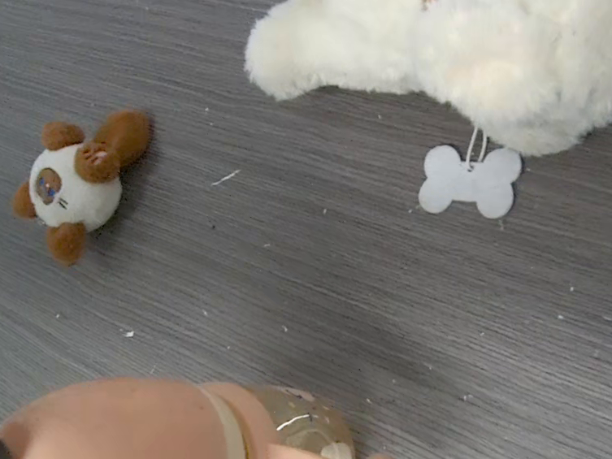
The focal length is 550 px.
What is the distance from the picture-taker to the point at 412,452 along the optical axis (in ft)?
0.862

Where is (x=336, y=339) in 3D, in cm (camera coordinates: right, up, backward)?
(1.8, -5.9, -30.9)

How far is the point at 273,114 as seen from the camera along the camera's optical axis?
394 mm

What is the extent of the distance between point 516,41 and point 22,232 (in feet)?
1.384

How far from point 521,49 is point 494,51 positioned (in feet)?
0.035

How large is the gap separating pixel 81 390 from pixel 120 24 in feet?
1.310

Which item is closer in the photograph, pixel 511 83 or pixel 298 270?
pixel 511 83

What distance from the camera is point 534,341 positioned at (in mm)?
249

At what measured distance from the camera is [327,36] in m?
0.319

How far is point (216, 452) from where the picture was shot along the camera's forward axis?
0.185 m

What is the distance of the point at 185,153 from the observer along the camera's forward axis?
1.395 feet

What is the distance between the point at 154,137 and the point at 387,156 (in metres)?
0.195

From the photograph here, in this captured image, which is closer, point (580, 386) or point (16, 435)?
point (16, 435)

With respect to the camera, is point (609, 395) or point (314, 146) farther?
point (314, 146)

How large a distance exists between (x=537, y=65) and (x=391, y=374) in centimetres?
16.0

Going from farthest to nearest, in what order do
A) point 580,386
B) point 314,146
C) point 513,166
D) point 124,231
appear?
point 124,231, point 314,146, point 513,166, point 580,386

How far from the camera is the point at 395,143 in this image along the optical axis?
333 mm

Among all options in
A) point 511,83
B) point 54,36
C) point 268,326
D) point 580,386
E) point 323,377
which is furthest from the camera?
point 54,36

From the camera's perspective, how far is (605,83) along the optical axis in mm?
197

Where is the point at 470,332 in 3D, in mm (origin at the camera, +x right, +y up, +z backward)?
(85, -49, -268)

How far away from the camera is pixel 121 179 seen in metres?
0.452

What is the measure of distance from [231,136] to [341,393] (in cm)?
19.2

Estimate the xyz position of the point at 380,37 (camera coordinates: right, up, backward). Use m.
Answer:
(0.038, 0.085, -0.277)
